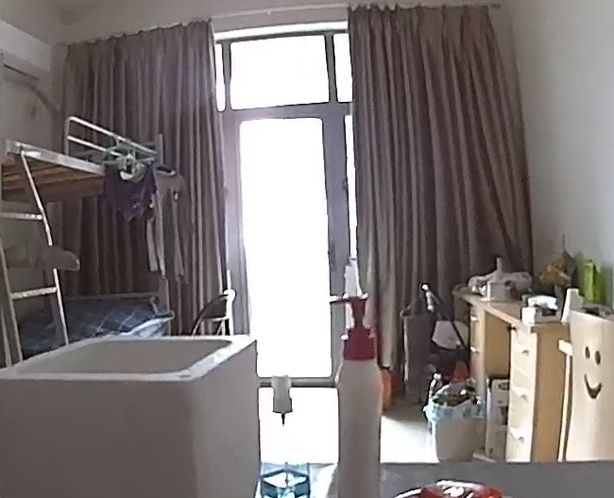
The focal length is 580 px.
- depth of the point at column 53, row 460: 0.35 meters.
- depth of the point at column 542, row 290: 2.83 meters.
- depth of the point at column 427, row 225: 3.85 meters.
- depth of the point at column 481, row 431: 2.51 meters.
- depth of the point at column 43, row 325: 3.28 meters.
